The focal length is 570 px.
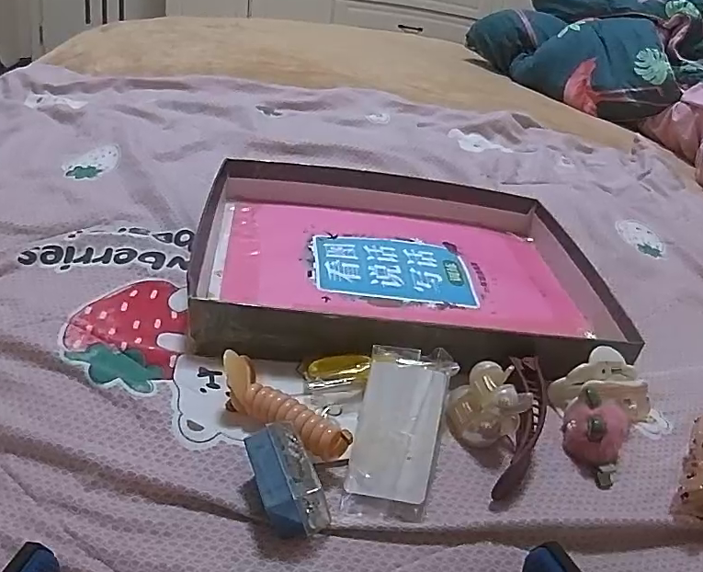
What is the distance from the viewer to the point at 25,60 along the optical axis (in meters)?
2.90

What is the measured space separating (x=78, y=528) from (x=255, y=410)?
10.5cm

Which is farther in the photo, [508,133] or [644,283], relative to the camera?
[508,133]

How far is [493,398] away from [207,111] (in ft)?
1.78

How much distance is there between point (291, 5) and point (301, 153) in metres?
2.32

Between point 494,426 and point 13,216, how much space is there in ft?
1.34

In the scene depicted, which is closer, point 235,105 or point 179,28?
point 235,105

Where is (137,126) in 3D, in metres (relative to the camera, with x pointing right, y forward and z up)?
(-0.240, 0.609, 0.194)

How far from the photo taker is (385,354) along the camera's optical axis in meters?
0.30

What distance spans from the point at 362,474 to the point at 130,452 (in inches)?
4.47

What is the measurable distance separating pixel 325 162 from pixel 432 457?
0.40 metres

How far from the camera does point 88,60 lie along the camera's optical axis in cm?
99.8

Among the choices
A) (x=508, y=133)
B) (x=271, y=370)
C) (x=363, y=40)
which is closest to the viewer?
(x=271, y=370)

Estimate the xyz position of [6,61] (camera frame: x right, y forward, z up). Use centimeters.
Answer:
(-193.3, 271.0, 143.4)

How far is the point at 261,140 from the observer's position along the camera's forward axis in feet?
1.98

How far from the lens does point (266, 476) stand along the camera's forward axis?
22.8cm

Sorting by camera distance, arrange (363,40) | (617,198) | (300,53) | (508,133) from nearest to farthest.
(617,198) → (508,133) → (300,53) → (363,40)

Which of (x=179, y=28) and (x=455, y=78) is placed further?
(x=179, y=28)

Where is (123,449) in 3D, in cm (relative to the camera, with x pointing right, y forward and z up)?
(-11.1, 25.2, -7.7)

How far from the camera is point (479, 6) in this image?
103.76 inches

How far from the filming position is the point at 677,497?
285 mm

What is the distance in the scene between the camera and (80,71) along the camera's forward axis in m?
0.92

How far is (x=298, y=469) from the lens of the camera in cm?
23.1
